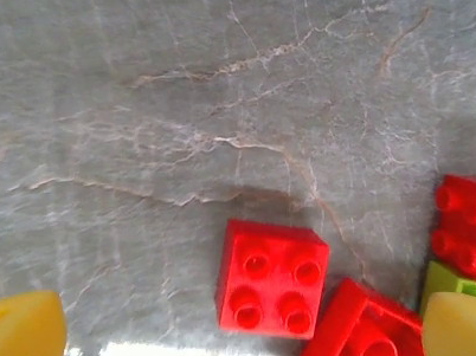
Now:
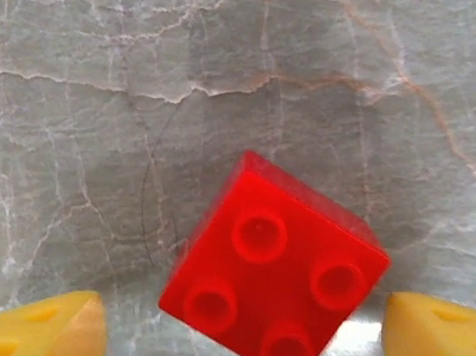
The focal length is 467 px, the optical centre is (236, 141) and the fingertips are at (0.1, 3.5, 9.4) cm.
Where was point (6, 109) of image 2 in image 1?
[71, 203]
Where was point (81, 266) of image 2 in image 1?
[109, 307]
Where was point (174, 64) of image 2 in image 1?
[182, 182]
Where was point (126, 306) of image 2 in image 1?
[136, 334]
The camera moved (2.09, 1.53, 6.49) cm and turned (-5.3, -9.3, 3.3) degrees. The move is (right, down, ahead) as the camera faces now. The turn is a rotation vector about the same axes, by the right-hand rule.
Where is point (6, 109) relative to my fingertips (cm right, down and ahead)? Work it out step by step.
Same point in image 1: (71, 203)
Lens distortion: small
Without the rotation = (71, 203) rotated by (5.3, 9.3, -3.3) degrees = (156, 165)
Parallax in x = 156 - 6 = 150 px
Pixels from centre = 156 - 236 = -80 px
Depth = (focal length * move right - pixels from centre * move ahead) / parallax = (467 * 2.09 - (-80) * 6.49) / 150 = (976.03 - (-519.2)) / 150 = 1495.23 / 150 = 10.0 cm
Right of the camera = (x - centre x) * depth / focal length = (6 - 236) * 10.0 / 467 = -4.9 cm
Down from the camera = (y - centre y) * depth / focal length = (109 - 141) * 10.0 / 467 = -0.7 cm
Offset = (right, down, depth) - fingertips = (-4.9, -0.7, 10.0) - (0.1, 3.5, 9.4) = (-5.0, -4.2, 0.6) cm
Between the fingers? no
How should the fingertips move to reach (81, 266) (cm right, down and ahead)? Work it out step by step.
Same point in image 1: (109, 307)
Lens distortion: small
Without the rotation = (109, 307) rotated by (5.3, 9.3, -3.3) degrees = (198, 260)
Parallax in x = 198 - 81 = 117 px
Pixels from centre = 198 - 236 = -38 px
Depth = (focal length * move right - pixels from centre * move ahead) / parallax = (467 * 2.09 - (-38) * 6.49) / 117 = (976.03 - (-246.62)) / 117 = 1222.65 / 117 = 10.5 cm
Right of the camera = (x - centre x) * depth / focal length = (81 - 236) * 10.5 / 467 = -3.5 cm
Down from the camera = (y - centre y) * depth / focal length = (266 - 141) * 10.5 / 467 = 2.8 cm
Offset = (right, down, depth) - fingertips = (-3.5, 2.8, 10.5) - (0.1, 3.5, 9.4) = (-3.6, -0.7, 1.1) cm
Between the fingers? maybe
